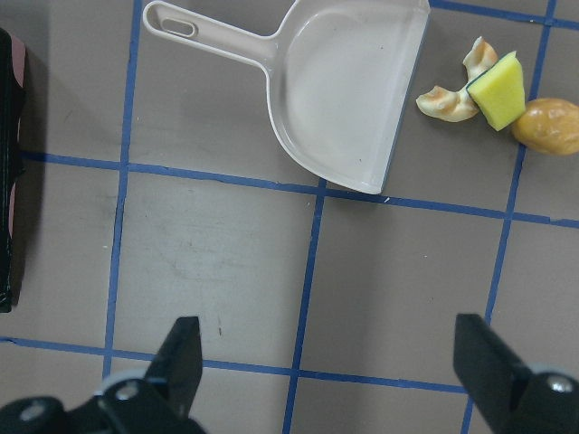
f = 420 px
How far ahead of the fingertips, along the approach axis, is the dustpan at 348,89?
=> 37.7 cm.
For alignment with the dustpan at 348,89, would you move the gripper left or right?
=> Right.
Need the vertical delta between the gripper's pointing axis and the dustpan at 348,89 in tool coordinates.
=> Up by 11.4 cm.
